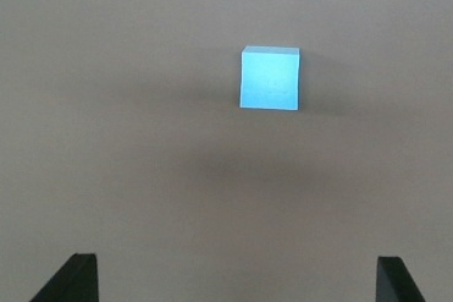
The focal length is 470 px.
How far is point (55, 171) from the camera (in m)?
0.589
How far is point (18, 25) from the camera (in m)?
0.555
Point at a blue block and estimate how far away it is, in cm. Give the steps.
Position in the image: (269, 67)
Edges: (242, 76), (298, 79)
Apparent span = √((298 - 242)² + (79 - 76)²) = 56 px
Physical span ≈ 5.9 cm
Distance = focal length × physical span / apparent span = 470 × 5.9 / 56 = 49.5 cm
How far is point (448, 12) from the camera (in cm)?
53.5
